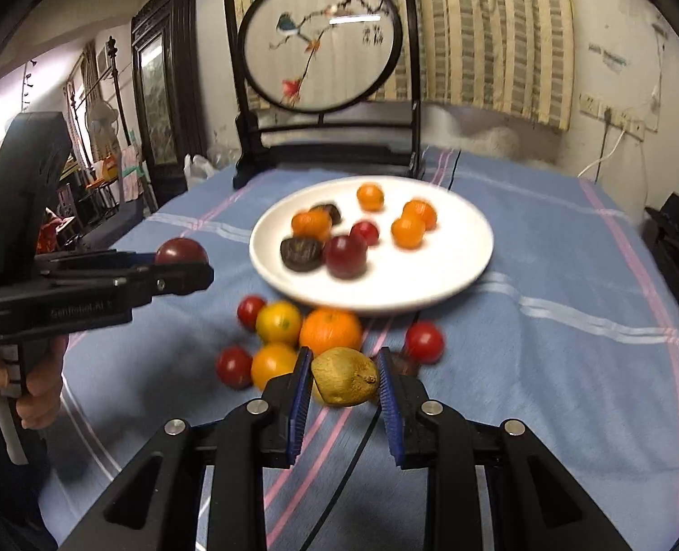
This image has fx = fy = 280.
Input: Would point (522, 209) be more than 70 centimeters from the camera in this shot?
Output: No
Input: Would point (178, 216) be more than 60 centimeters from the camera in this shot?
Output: No
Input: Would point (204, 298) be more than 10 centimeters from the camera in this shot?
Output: Yes
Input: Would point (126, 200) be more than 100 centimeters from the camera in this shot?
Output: Yes
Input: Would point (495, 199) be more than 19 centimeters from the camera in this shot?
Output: Yes
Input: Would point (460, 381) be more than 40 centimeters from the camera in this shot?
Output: No
